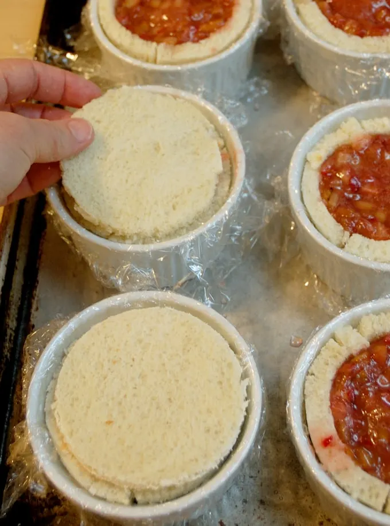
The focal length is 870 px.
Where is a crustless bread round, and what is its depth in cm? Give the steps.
Location: (146, 405)
Edges: (72, 474), (220, 336)
Span in pixels = √((220 − 72)² + (474 − 336)²) = 202 px
Real span ≈ 7.9 cm
Distance = focal length × real span ÷ span in pixels = 870 × 7.9 ÷ 202 = 34.0 cm
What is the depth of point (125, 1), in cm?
45.3
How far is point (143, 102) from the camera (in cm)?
40.9
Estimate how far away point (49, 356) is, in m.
0.355
